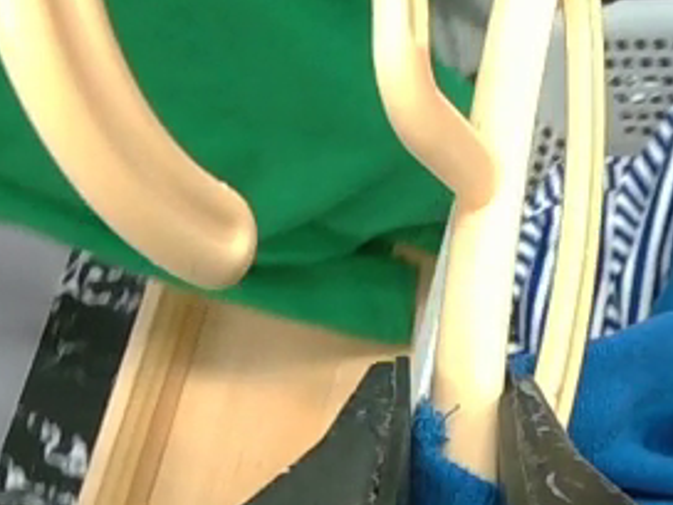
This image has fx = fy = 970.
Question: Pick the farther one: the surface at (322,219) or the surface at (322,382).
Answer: the surface at (322,382)

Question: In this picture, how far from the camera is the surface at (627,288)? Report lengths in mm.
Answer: 418 mm

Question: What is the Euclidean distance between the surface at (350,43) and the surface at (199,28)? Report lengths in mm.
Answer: 63 mm

